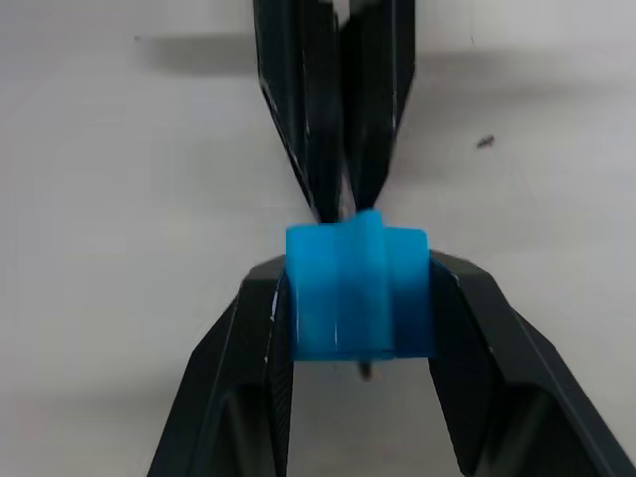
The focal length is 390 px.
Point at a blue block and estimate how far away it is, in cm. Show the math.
Position in the image: (358, 293)
Opposite edges: (354, 216), (366, 360)
Size in pixels = √((366 - 354)² + (360 - 216)²) = 144 px
Physical size ≈ 2.9 cm
Depth = focal length × physical size / size in pixels = 390 × 2.9 / 144 = 7.9 cm
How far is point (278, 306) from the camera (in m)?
0.072
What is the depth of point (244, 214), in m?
0.108
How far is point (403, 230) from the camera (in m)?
0.085
